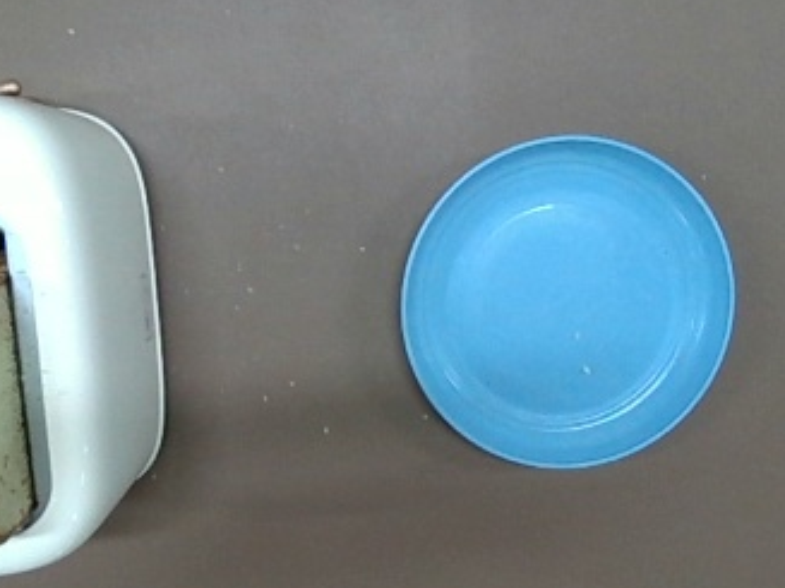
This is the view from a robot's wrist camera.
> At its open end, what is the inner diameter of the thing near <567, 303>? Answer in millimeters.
184 mm
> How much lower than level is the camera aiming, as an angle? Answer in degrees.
83 deg
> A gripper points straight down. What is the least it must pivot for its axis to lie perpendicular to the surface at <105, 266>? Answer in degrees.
88 deg
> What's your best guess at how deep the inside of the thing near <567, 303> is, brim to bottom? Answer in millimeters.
13 mm
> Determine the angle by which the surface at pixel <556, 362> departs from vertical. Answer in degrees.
89 deg
